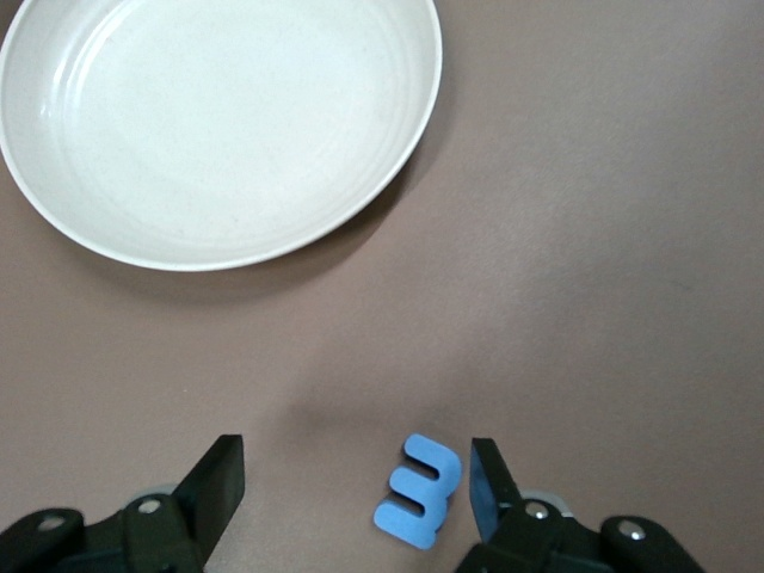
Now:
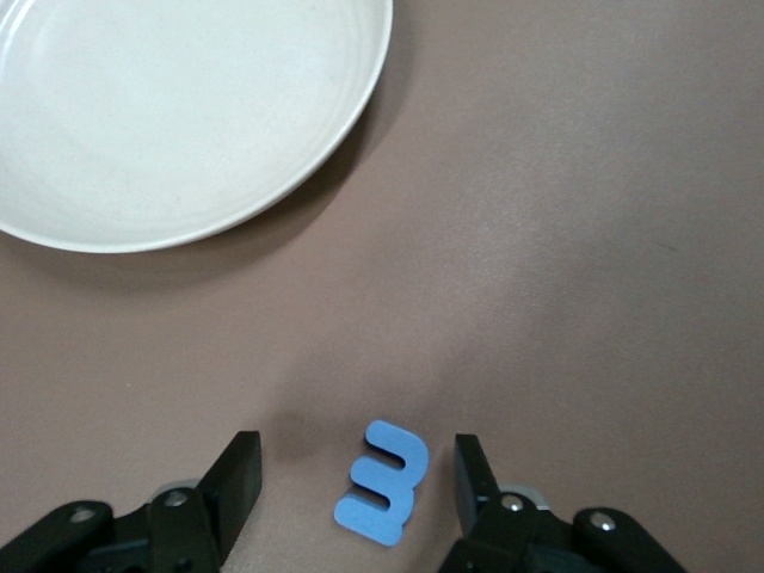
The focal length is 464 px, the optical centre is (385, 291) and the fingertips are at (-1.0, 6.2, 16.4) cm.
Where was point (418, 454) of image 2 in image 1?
[452, 466]
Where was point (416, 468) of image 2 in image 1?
[449, 479]
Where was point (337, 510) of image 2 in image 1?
[376, 514]
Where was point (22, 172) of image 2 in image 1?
[94, 190]
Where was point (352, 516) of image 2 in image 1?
[390, 520]
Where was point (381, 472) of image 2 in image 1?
[417, 482]
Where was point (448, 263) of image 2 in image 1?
[468, 282]
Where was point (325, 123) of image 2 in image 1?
[373, 157]
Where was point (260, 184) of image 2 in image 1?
[312, 211]
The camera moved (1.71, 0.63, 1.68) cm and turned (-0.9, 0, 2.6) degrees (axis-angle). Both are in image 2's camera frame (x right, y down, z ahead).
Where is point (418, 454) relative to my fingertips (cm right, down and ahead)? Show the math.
Same point in image 1: (452, 466)
Lens distortion: small
With the camera's turn undone = (452, 466) rotated by (0.9, 0, -2.6) degrees = (459, 455)
Shift in x = 459 − 418 = 41 px
Pixels from centre = 459 − 385 = 74 px
Depth = (focal length × move right − pixels from centre × move ahead) ÷ shift = (464 × 1.71 − 74 × 1.68) ÷ 41 = (793.44 − 124.32) ÷ 41 = 669.12 ÷ 41 = 16.3 cm
Right of the camera = (x − centre x) × depth ÷ focal length = (418 − 385) × 16.3 ÷ 464 = 1.2 cm
Down from the camera = (y − centre y) × depth ÷ focal length = (454 − 291) × 16.3 ÷ 464 = 5.7 cm
From the fingertips = (right, down, depth) − fingertips = (1.2, 5.7, 16.3) − (-1.0, 6.2, 16.4) = (2.2, -0.5, -0.1) cm
Between the fingers? maybe
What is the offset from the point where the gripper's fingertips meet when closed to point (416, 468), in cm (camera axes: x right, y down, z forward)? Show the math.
Same point in image 1: (449, 479)
Lens distortion: small
With the camera's turn undone = (449, 479) rotated by (0.9, 0, -2.6) degrees = (457, 468)
Shift in x = 457 − 416 = 41 px
Pixels from centre = 457 − 385 = 72 px
Depth = (focal length × move right − pixels from centre × move ahead) ÷ shift = (464 × 1.71 − 72 × 1.68) ÷ 41 = (793.44 − 120.96) ÷ 41 = 672.48 ÷ 41 = 16.4 cm
Right of the camera = (x − centre x) × depth ÷ focal length = (416 − 385) × 16.4 ÷ 464 = 1.1 cm
Down from the camera = (y − centre y) × depth ÷ focal length = (468 − 291) × 16.4 ÷ 464 = 6.3 cm
From the fingertips = (right, down, depth) − fingertips = (1.1, 6.3, 16.4) − (-1.0, 6.2, 16.4) = (2.1, 0.1, 0.0) cm
Between the fingers? maybe
